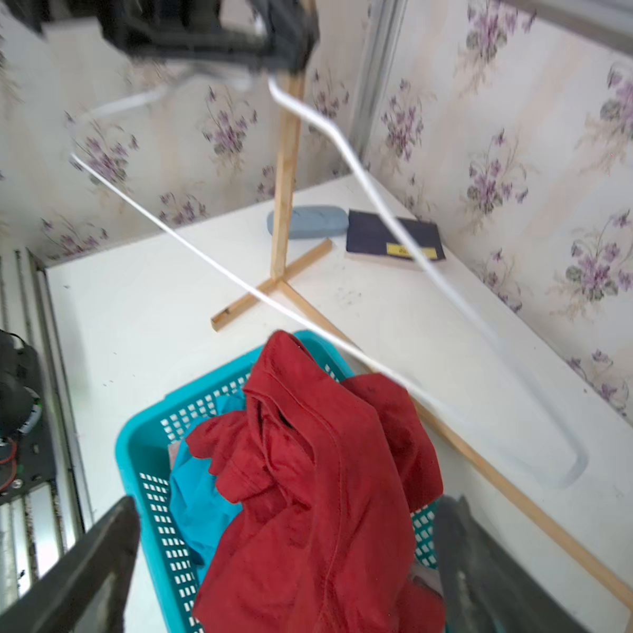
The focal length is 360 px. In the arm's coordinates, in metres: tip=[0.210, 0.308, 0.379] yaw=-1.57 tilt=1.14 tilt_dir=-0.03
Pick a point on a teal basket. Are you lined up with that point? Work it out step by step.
Teal basket: pixel (160, 425)
Where the gripper would land if lowered straight down: (267, 582)
Error right in the picture ≈ -0.119 m
Error up in the picture ≈ 0.135 m
Picture right, in the arm's axes = (cos(yaw), sin(yaw)) = (cos(-1.57), sin(-1.57)) = (0.001, -1.000)
Picture up, in the arm's axes = (-sin(yaw), cos(yaw)) = (1.000, 0.001)
Move = error right × picture right + error up × picture up = -0.119 × (0.001, -1.000) + 0.135 × (1.000, 0.001) = (0.135, 0.119) m
Target = tip + move = (0.210, 0.308) + (0.135, 0.119) = (0.345, 0.427) m
Distance to move = √(0.135² + 0.119²) = 0.180 m
Lined up (within 0.02 m)? 0.180 ≥ 0.02, so no
